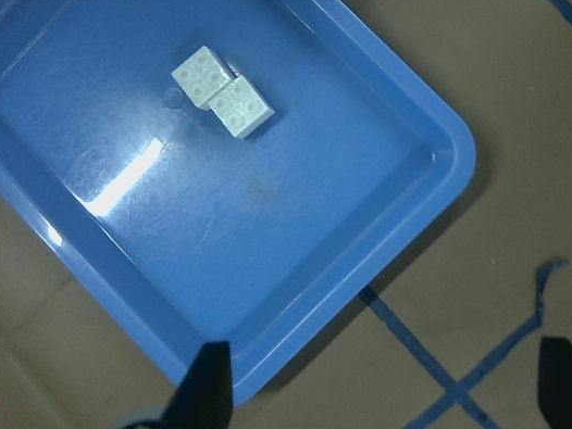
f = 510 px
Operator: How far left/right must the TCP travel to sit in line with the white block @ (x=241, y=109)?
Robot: Left: 85 mm
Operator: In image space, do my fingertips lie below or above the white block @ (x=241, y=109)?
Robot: Below
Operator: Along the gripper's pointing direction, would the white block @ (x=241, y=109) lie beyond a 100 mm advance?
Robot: Yes
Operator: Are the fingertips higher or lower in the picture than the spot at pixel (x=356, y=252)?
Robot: Lower
